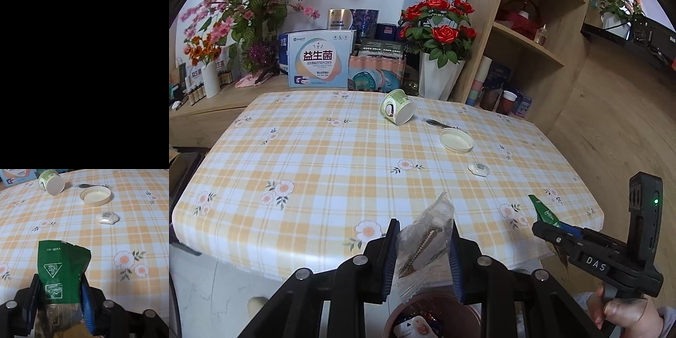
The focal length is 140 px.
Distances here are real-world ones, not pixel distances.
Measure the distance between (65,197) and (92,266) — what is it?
0.274 meters

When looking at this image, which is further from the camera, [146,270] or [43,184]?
[43,184]

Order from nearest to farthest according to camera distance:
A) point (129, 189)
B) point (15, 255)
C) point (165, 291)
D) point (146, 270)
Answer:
point (165, 291)
point (146, 270)
point (15, 255)
point (129, 189)

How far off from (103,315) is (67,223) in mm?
292

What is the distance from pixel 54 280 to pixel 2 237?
0.343m

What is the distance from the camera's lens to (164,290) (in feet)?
0.667

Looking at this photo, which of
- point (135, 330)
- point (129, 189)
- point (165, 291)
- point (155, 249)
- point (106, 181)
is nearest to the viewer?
point (135, 330)

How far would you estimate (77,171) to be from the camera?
1.818 feet

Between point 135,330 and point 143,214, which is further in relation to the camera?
point 143,214

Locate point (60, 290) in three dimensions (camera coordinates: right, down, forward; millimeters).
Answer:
(-17, 27, 101)

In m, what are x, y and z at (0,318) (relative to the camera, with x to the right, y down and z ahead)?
(-0.042, 0.036, 0.060)

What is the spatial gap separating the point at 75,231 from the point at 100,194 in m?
0.165

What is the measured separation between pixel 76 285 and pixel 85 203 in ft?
1.025

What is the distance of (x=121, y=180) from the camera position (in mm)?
437

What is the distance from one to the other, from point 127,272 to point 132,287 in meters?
0.030

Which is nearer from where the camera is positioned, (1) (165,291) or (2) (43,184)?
(1) (165,291)

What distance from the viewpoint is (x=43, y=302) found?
0.318 feet

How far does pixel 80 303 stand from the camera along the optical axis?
10.1cm

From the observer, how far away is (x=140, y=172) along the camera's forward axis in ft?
1.515

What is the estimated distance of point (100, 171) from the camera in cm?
51.5

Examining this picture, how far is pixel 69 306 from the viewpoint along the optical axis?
9.8 centimetres

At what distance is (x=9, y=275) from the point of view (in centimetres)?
27.4

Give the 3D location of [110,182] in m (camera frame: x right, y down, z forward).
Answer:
(0.096, -0.238, 0.438)
